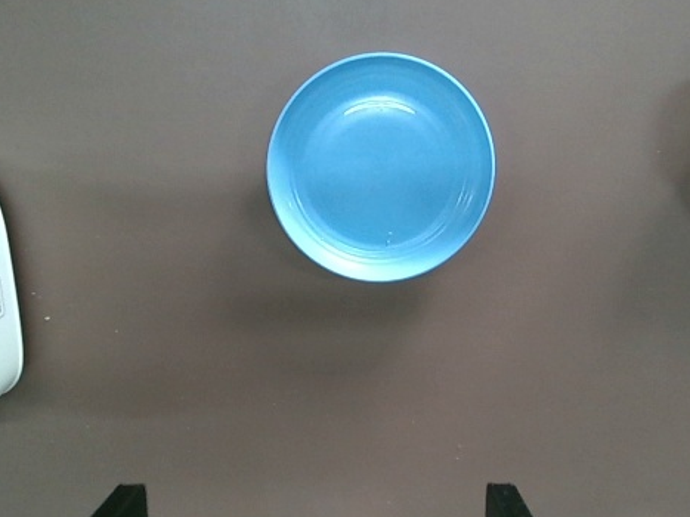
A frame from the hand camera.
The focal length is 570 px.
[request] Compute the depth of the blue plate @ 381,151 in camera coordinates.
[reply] Around 51.0 cm.
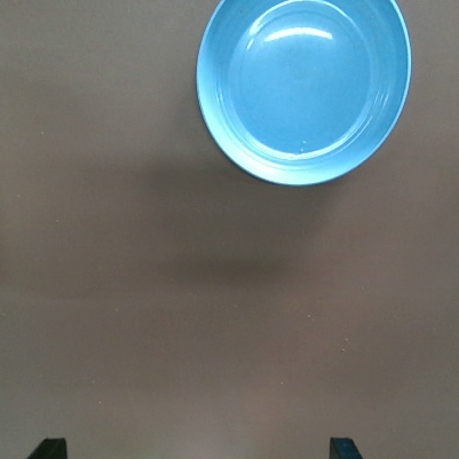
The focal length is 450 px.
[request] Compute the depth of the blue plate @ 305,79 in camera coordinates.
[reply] Around 42.8 cm.
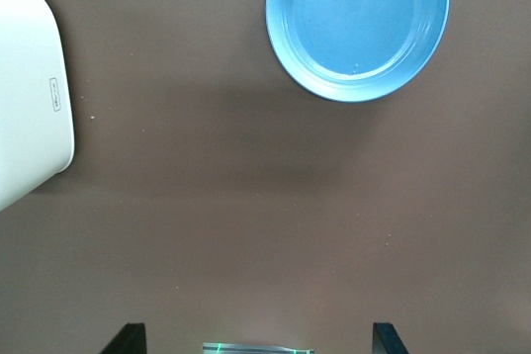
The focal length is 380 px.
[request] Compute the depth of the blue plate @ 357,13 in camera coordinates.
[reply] Around 43.3 cm.
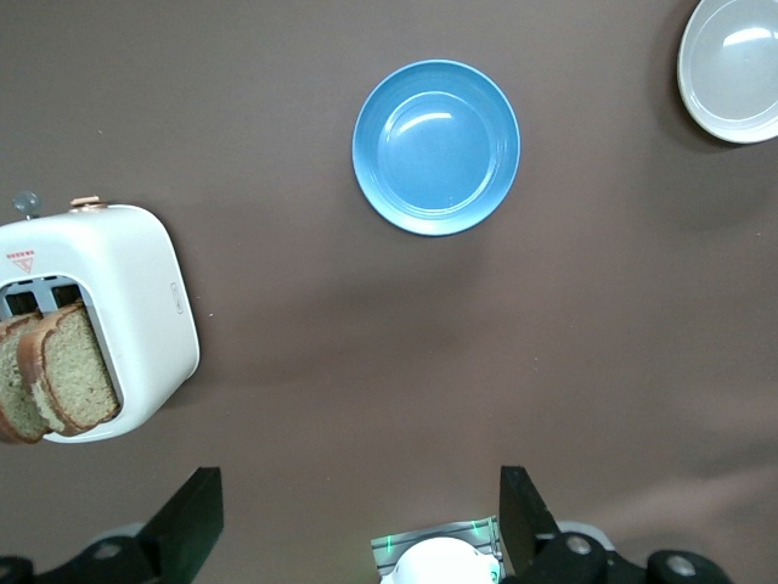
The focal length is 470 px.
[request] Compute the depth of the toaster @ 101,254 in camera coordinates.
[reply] Around 43.3 cm.
